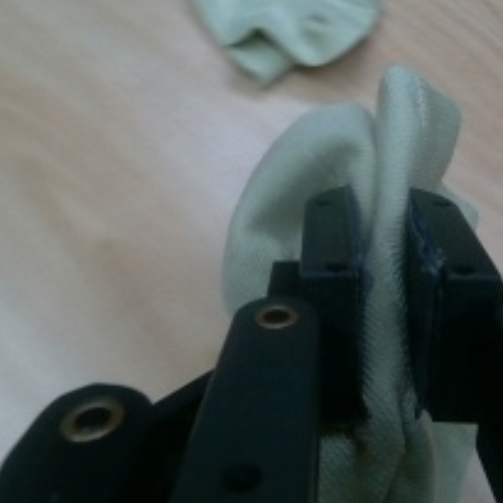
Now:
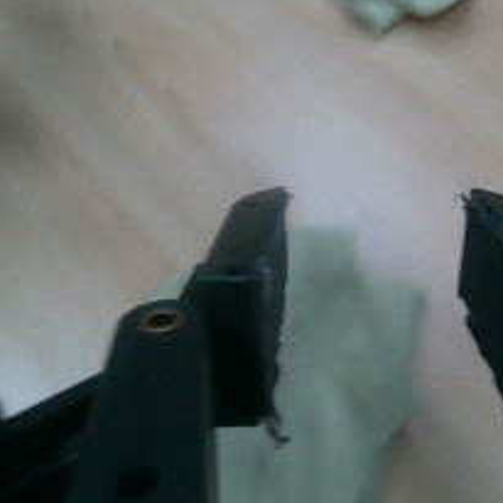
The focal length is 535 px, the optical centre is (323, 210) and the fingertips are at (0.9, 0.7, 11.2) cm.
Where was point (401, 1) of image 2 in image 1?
[287, 53]
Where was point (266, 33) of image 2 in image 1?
[140, 90]
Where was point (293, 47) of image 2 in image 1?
[169, 107]
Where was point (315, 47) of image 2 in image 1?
[196, 103]
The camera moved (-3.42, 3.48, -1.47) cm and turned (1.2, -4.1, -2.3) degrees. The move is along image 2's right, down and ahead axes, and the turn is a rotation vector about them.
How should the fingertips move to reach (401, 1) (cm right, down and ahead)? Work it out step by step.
Same point in image 1: (287, 53)
Lens distortion: small
Corrected for the turn = (287, 53) rotated by (-1.2, 4.1, 2.3) degrees = (331, 65)
Parallax in x = 331 − 401 = -70 px
Pixels from centre = 331 − 323 = 8 px
Depth = (focal length × move right − pixels from centre × move ahead) ÷ parallax = (535 × (-3.42) − 8 × (-1.47)) ÷ (-70) = (-1829.7 − (-11.76)) ÷ (-70) = -1817.94 ÷ (-70) = 26.0 cm
Right of the camera = (x − centre x) × depth ÷ focal length = (401 − 323) × 26.0 ÷ 535 = 3.8 cm
Down from the camera = (y − centre y) × depth ÷ focal length = (1 − 210) × 26.0 ÷ 535 = -10.2 cm
From the fingertips = (right, down, depth) − fingertips = (3.8, -10.2, 26.0) − (0.9, 0.7, 11.2) = (2.9, -10.9, 14.8) cm
Would closing now pinch that exact spot? no
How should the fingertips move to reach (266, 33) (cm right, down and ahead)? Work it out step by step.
Same point in image 1: (140, 90)
Lens distortion: small
Corrected for the turn = (140, 90) rotated by (-1.2, 4.1, 2.3) degrees = (187, 98)
Parallax in x = 187 − 266 = -79 px
Pixels from centre = 187 − 323 = -136 px
Depth = (focal length × move right − pixels from centre × move ahead) ÷ parallax = (535 × (-3.42) − (-136) × (-1.47)) ÷ (-79) = (-1829.7 − 199.92) ÷ (-79) = -2029.62 ÷ (-79) = 25.7 cm
Right of the camera = (x − centre x) × depth ÷ focal length = (266 − 323) × 25.7 ÷ 535 = -2.7 cm
Down from the camera = (y − centre y) × depth ÷ focal length = (33 − 210) × 25.7 ÷ 535 = -8.5 cm
From the fingertips = (right, down, depth) − fingertips = (-2.7, -8.5, 25.7) − (0.9, 0.7, 11.2) = (-3.6, -9.2, 14.5) cm
Would closing now pinch that exact spot? no
